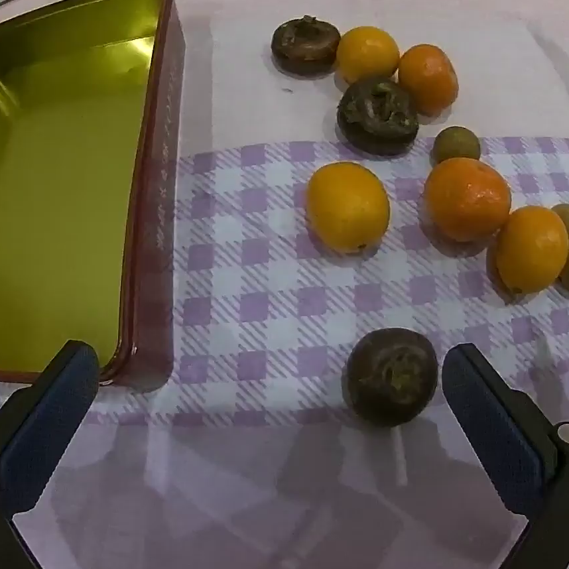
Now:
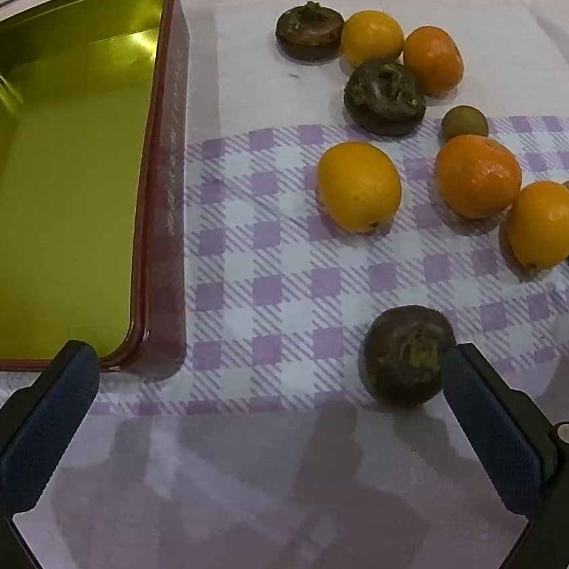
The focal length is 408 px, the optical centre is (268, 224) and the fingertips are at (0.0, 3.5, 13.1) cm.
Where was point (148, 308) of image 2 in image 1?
[136, 320]
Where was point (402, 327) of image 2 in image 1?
[385, 349]
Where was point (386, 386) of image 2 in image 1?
[368, 406]
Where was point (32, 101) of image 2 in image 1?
[28, 105]
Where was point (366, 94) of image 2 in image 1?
[359, 113]
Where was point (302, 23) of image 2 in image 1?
[298, 37]
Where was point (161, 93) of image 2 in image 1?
[154, 105]
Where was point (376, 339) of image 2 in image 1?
[359, 360]
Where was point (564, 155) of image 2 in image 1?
[556, 177]
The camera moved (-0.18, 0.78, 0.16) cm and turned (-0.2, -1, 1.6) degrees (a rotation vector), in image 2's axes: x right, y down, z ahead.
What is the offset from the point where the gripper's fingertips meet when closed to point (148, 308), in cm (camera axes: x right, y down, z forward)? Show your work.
Match in image 1: (136, 320)
Lens distortion: too large to triangulate
Depth by eye ≈ 13.8 cm
Right of the camera ≈ -4.2 cm
Down from the camera ≈ 2.9 cm
From the fingertips = (right, down, depth) − fingertips = (-4.2, 2.9, 13.8) − (0.0, 3.5, 13.1) = (-4.2, -0.6, 0.7) cm
Is that point where the fingertips would close? maybe
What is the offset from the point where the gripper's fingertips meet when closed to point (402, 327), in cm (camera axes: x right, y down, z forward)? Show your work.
Match in image 1: (385, 349)
Lens distortion: too large to triangulate
Depth by eye ≈ 15.2 cm
Right of the camera ≈ 5.3 cm
Down from the camera ≈ 4.0 cm
From the fingertips = (right, down, depth) − fingertips = (5.3, 4.0, 15.2) − (0.0, 3.5, 13.1) = (5.3, 0.5, 2.1) cm
Is that point where the fingertips would close? no
